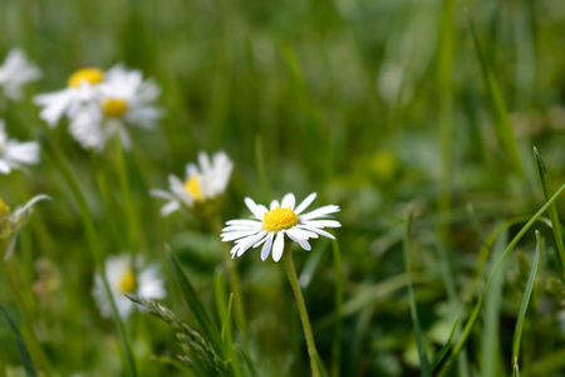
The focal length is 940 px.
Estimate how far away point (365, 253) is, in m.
0.279
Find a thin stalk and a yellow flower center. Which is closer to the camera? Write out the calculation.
Thin stalk: pixel (234, 285), depth ~ 23.2 cm
Yellow flower center: pixel (279, 219), depth ~ 20.0 cm
Comparison: 20.0 < 23.2
Answer: yellow flower center
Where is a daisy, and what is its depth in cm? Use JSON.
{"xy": [279, 226], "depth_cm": 19.9}
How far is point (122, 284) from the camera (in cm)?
28.8
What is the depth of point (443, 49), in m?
0.275
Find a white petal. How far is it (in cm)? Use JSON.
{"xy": [237, 235], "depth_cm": 19.7}
